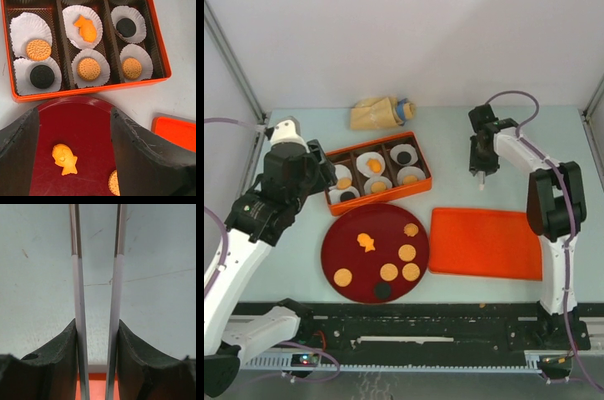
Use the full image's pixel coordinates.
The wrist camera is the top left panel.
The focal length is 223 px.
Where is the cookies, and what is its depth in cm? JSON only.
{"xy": [64, 159], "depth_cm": 40.0}
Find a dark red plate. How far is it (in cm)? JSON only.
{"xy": [83, 134], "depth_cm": 43.5}
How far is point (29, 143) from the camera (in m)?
0.114
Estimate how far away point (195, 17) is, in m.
0.586
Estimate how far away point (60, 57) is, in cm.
44.2
